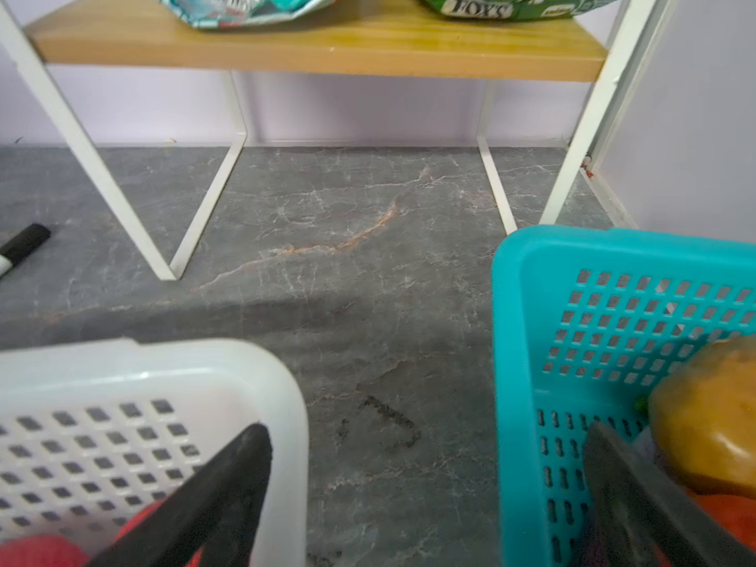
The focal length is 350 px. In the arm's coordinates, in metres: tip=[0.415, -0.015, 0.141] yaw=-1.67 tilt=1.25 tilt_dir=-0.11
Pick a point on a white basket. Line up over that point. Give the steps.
White basket: pixel (68, 434)
Going straight down, the gripper lands at: (416, 526)
Gap right in the image ≈ -0.125 m
Gap up in the image ≈ 0.013 m
Image right, in the arm's axes = (cos(yaw), sin(yaw)) = (cos(-1.67), sin(-1.67)) = (-0.099, -0.995)
Image up, in the arm's axes = (-sin(yaw), cos(yaw)) = (0.995, -0.099)
Move = gap right × image right + gap up × image up = -0.125 × (-0.099, -0.995) + 0.013 × (0.995, -0.099) = (0.025, 0.123) m
Goal = tip + move = (0.415, -0.015) + (0.025, 0.123) = (0.440, 0.108) m
Length of the move = √(0.025² + 0.123²) = 0.126 m
Lined up to begin with (within 0.02 m)? 0.126 ≥ 0.02, so no
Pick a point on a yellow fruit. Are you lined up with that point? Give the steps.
Yellow fruit: pixel (750, 419)
Going straight down, the gripper lands at: (416, 526)
Gap right in the image ≈ 0.135 m
Gap up in the image ≈ 0.021 m
Image right, in the arm's axes = (cos(yaw), sin(yaw)) = (cos(-1.67), sin(-1.67)) = (-0.099, -0.995)
Image up, in the arm's axes = (-sin(yaw), cos(yaw)) = (0.995, -0.099)
Move = gap right × image right + gap up × image up = 0.135 × (-0.099, -0.995) + 0.021 × (0.995, -0.099) = (0.008, -0.136) m
Goal = tip + move = (0.415, -0.015) + (0.008, -0.136) = (0.423, -0.151) m
Length of the move = √(0.008² + (-0.136)²) = 0.136 m
Lined up (within 0.02 m)? 0.136 ≥ 0.02, so no
